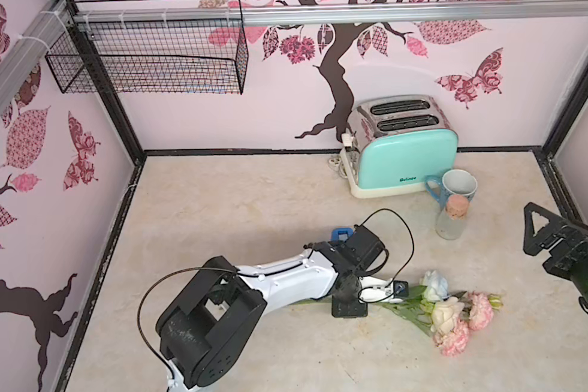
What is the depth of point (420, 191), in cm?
111.0
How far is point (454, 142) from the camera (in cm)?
104.4
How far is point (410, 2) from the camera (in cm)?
95.4
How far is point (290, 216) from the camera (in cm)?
109.9
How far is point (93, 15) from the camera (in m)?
0.92
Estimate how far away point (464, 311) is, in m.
0.87
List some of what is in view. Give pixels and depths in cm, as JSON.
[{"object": "glass jar pink lid", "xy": [449, 225], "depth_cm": 103.6}, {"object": "black wire basket", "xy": [183, 56], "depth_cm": 80.6}, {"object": "mint green toaster", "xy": [392, 144], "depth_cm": 100.6}, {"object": "blue floral mug", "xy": [455, 180], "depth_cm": 104.8}]
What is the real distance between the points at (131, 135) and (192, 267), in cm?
81.1
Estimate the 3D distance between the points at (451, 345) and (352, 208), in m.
0.41
